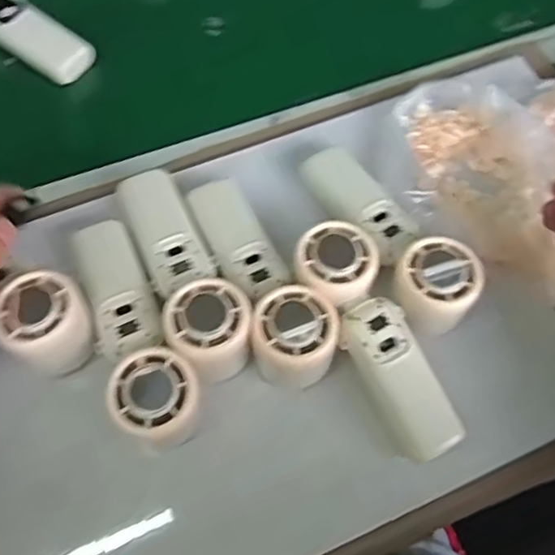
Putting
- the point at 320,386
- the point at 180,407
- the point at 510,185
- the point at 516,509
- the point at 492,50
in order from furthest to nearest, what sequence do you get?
1. the point at 516,509
2. the point at 492,50
3. the point at 510,185
4. the point at 320,386
5. the point at 180,407

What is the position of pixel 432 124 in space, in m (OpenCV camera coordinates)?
(0.131, -0.130, 0.529)

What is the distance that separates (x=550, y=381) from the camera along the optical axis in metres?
0.45

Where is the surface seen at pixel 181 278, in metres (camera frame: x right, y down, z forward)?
(-0.067, 0.001, 0.439)

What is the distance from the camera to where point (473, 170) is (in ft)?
1.72

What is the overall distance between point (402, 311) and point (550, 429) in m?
0.13

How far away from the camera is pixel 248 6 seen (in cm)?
59.7

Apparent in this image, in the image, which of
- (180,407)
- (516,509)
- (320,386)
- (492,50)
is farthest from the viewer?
(516,509)

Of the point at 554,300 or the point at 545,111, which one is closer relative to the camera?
the point at 554,300

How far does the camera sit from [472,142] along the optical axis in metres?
0.52

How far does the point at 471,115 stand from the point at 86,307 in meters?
0.35

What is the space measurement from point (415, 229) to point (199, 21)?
298 millimetres

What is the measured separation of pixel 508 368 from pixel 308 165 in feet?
0.69

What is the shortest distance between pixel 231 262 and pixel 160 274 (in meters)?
0.05

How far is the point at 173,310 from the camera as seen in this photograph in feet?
1.36

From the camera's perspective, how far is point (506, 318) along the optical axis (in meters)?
0.47

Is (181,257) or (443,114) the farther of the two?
(443,114)

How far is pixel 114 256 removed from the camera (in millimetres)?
451

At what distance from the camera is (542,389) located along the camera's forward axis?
17.88 inches

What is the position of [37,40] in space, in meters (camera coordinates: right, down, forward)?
(-0.211, -0.209, 0.535)

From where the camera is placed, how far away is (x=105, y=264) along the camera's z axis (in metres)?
0.45

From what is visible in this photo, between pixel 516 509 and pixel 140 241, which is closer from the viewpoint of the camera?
pixel 140 241

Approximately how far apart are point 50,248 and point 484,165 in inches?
13.87
